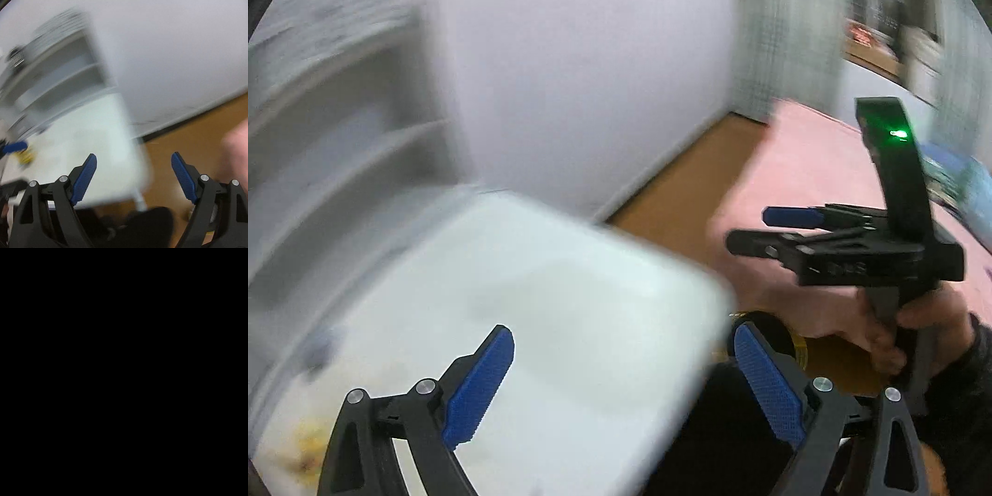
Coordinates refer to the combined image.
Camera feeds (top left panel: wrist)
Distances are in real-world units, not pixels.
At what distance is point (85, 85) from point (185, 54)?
2.188ft

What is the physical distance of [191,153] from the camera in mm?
826

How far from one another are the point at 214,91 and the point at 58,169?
4.151 feet

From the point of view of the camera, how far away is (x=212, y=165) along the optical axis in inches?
26.32

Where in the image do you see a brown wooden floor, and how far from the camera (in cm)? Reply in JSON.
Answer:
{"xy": [187, 145], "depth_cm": 89.4}

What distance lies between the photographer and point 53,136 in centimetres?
39.2

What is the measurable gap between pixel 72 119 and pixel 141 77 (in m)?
0.483

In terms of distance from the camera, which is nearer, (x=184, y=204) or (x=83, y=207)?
(x=83, y=207)

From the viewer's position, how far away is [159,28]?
0.483 m

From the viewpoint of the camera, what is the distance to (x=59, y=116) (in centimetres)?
49.5

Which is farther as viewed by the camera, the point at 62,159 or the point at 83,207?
the point at 62,159

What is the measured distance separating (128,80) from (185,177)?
2.224 feet

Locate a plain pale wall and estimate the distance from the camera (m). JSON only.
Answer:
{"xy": [181, 66], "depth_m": 0.665}

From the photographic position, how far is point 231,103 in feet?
3.188

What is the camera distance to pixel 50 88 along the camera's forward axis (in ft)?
1.842

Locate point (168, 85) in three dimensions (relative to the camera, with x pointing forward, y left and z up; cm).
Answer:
(75.0, -31.0, 27.4)

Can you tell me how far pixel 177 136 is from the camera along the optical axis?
100.1 centimetres

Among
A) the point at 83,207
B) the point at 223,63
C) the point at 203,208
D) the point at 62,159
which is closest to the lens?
the point at 203,208

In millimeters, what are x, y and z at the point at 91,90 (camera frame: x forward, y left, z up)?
(586, 173, 176)
